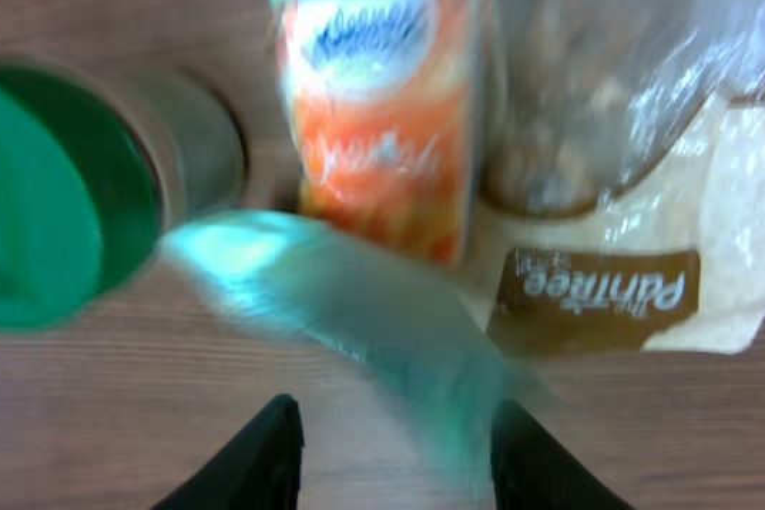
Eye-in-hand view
To center on the green-lidded jar, the arm must translate left.
The forward distance from the fingertips along the approach axis to the green-lidded jar is 3.3 cm.
In the tool frame, the up-or-down offset from the tool line to the green-lidded jar is 4.8 cm up.
